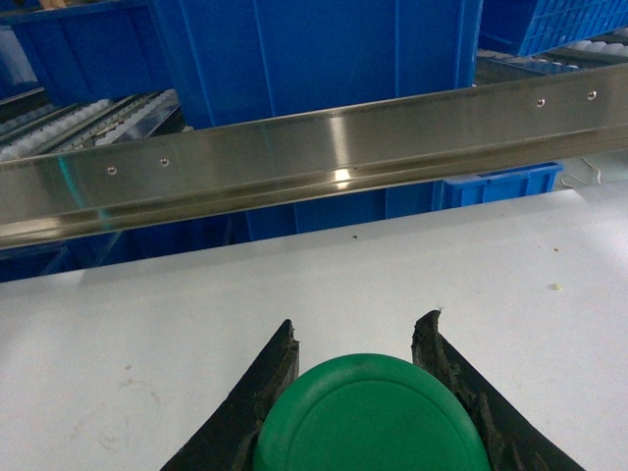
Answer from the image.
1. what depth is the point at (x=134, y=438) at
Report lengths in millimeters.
Somewhere near 345 millimeters.
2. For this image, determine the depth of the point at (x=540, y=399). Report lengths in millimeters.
Around 332 millimeters.
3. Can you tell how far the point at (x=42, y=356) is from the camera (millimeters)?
The depth is 427 millimeters.
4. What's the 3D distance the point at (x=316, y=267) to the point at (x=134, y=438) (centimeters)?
Roughly 25.5 centimeters.
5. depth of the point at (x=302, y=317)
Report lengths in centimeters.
It's about 42.7 centimeters away.
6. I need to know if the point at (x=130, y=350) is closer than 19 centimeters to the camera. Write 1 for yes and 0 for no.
0
